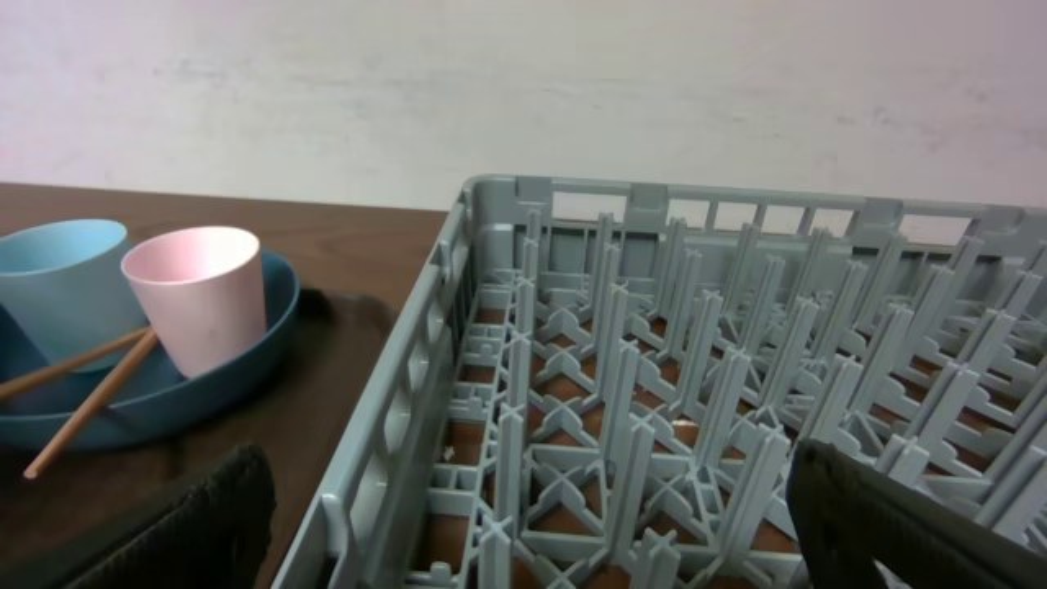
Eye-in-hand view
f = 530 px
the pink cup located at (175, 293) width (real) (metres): 0.07
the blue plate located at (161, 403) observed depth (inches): 11
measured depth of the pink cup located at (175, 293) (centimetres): 29
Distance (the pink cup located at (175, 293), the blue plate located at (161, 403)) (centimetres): 6
